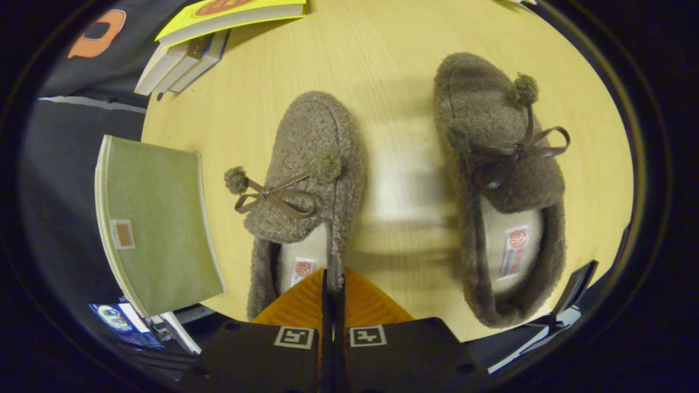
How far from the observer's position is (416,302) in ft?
0.576

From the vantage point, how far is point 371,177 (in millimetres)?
192

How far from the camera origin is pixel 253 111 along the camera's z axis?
9.62 inches

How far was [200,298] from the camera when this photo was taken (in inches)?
9.11

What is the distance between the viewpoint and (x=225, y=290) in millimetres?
273

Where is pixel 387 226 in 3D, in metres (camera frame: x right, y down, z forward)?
(0.034, 0.031, 0.187)

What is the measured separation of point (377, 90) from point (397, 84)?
2.3 cm

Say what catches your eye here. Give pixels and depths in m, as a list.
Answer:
- table (390, 64): 0.185 m

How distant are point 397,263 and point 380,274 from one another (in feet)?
0.069

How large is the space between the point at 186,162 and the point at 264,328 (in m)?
0.312

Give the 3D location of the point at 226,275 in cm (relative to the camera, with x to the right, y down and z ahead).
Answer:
(-18.7, 14.3, 26.9)

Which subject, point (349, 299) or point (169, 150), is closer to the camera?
point (349, 299)

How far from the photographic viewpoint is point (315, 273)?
13.2cm

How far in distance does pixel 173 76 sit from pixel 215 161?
26.8cm

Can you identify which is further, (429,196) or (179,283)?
(179,283)

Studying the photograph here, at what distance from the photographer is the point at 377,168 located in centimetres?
19.1

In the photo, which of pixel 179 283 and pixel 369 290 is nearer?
pixel 369 290

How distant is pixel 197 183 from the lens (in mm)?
273
